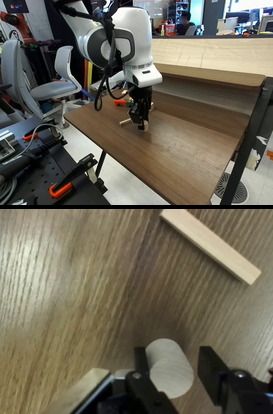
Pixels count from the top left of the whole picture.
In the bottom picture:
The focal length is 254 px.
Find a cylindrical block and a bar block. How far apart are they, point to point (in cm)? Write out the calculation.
Cylindrical block: at (172, 378), depth ≈ 16.0 cm
Bar block: at (213, 245), depth ≈ 14.9 cm
Difference across the image ≈ 8.3 cm
Depth difference = 16.0 - 14.9 = 1.1 cm
Distance = √(difference across the image² + depth difference²) = √(8.3² + 1.1²) = 8.4 cm
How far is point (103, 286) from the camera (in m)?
0.172
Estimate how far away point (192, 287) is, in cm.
17.5
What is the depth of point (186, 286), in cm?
17.5
